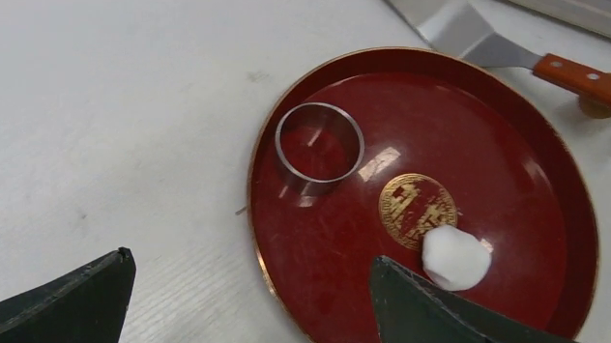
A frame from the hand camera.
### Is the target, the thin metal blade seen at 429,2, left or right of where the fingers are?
Right.

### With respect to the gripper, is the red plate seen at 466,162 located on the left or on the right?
Right.

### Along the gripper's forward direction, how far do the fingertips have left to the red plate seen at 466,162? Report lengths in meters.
0.202 m.

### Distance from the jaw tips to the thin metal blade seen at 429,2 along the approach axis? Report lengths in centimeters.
37.3 cm.

